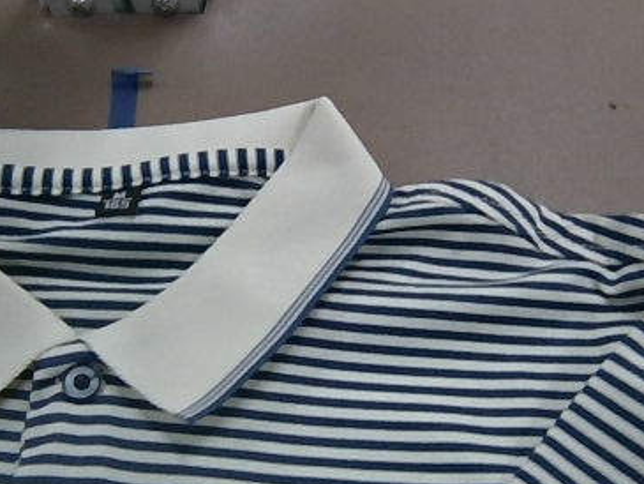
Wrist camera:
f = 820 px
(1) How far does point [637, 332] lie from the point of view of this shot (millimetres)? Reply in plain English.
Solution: 250 millimetres.
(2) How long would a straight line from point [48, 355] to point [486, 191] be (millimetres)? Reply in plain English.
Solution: Estimated: 151 millimetres.
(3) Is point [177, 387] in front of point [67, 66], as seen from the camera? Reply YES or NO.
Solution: YES
